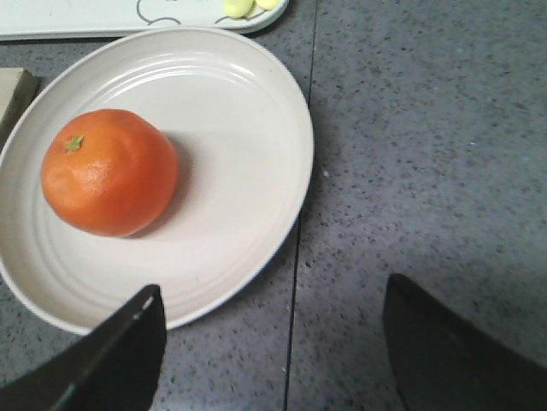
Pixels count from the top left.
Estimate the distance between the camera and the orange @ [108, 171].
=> 210 mm
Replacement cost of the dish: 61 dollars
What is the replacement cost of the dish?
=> 61 dollars
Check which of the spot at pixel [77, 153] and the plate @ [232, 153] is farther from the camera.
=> the plate @ [232, 153]
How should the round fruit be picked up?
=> Gently, around its sides, without squeezing.
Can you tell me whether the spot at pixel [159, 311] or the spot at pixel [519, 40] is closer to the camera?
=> the spot at pixel [159, 311]
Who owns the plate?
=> I can't tell from the photo.
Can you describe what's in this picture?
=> An orange fruit sits on a round white plate on a speckled grey surface, with part of a white item at the top edge and dark gripper fingers at the bottom.
